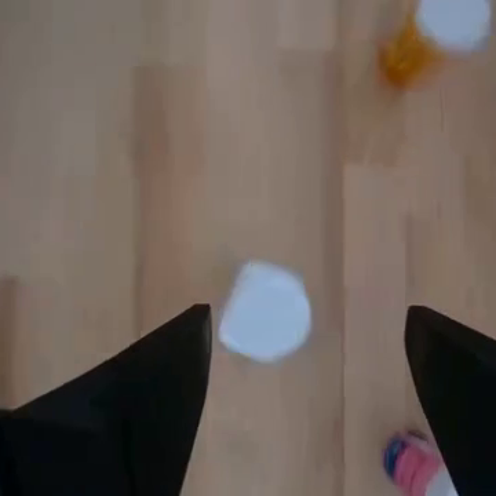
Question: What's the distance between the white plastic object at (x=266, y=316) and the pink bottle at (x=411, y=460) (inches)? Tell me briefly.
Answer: About 5.8 inches.

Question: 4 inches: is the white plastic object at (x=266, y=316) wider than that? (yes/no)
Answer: no

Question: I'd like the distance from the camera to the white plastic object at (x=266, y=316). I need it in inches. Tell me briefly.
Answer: Estimated at 8.6 inches.

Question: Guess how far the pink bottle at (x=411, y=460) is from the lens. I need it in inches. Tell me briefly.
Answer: Around 10.9 inches.

